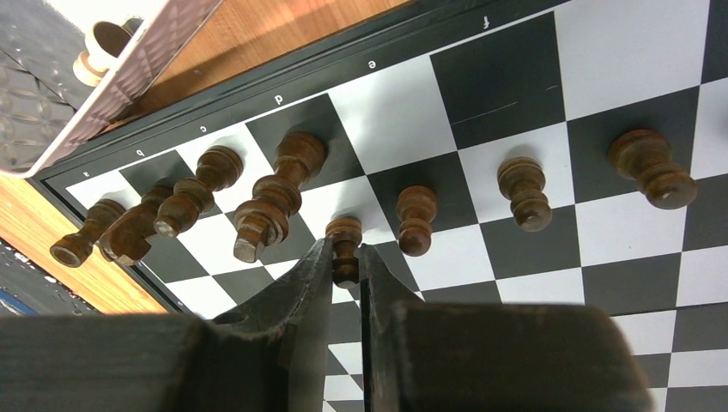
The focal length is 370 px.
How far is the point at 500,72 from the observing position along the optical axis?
0.371ft

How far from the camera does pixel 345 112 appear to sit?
5.09 inches

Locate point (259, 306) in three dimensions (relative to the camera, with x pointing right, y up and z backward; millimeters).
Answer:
(-22, -23, -81)

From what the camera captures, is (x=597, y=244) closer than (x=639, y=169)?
No

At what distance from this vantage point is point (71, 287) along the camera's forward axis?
271 millimetres

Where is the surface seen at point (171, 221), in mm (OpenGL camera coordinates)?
(-61, -6, -118)

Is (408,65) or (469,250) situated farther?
(469,250)

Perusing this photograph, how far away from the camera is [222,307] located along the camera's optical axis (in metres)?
0.217

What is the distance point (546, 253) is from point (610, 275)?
0.101 ft

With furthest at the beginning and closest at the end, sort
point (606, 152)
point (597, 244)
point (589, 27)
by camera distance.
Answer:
point (597, 244), point (606, 152), point (589, 27)

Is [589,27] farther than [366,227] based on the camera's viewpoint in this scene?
No

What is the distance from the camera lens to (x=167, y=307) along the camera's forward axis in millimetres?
224

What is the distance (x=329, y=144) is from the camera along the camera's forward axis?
0.138 meters

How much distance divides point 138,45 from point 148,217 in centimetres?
7.9

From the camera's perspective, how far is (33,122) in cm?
15.0

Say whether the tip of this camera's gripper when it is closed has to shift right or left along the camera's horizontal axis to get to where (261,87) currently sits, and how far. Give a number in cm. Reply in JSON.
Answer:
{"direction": "left", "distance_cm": 2.8}

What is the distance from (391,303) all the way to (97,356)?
0.196ft

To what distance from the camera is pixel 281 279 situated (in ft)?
0.328

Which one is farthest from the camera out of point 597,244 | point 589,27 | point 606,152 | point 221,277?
point 221,277

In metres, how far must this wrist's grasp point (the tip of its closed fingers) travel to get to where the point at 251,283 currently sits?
0.076

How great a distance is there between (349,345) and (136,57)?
18.3 cm

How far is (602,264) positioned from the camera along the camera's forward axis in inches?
6.05

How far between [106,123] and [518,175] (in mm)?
157

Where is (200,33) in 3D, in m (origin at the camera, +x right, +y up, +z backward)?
(-0.061, 0.065, -0.140)

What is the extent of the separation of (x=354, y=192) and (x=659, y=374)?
194 millimetres

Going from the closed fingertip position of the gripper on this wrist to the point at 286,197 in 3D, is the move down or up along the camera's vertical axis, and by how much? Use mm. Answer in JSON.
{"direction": "up", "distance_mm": 20}

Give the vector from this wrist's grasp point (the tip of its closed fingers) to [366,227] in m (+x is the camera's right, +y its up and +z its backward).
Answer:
(0.008, 0.008, -0.011)
